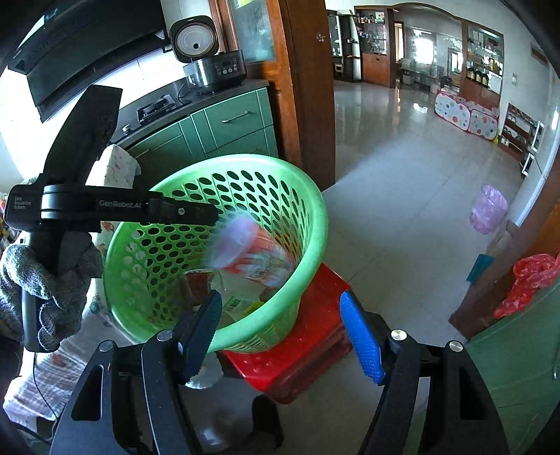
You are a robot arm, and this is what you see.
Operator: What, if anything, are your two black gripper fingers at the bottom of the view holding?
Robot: Your gripper fingers are open and not holding anything.
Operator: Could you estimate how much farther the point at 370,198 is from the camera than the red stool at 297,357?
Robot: Around 94.9 centimetres
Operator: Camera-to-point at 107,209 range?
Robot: Around 9.7 centimetres
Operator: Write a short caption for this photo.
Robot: Green basket on a red stool indoors
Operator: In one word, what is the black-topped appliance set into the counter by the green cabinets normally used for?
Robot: Cooking
